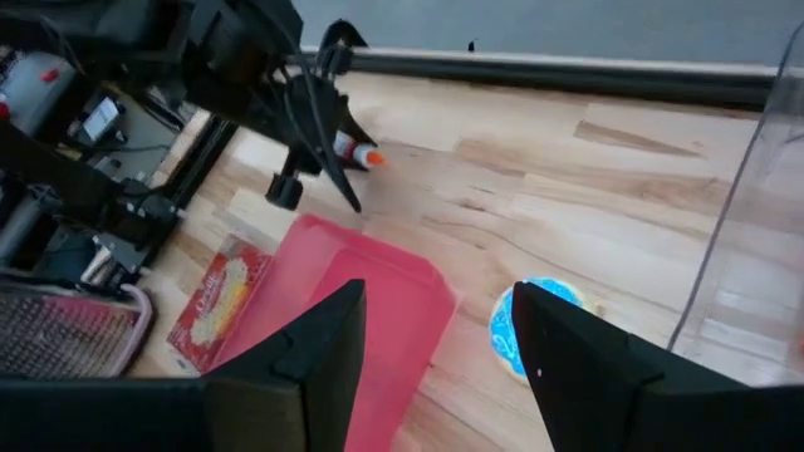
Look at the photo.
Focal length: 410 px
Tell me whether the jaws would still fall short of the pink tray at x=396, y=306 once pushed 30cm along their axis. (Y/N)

N

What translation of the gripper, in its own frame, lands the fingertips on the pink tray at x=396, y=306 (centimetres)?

It's 1.8cm to the left, 15.7cm down and 25.5cm forward.

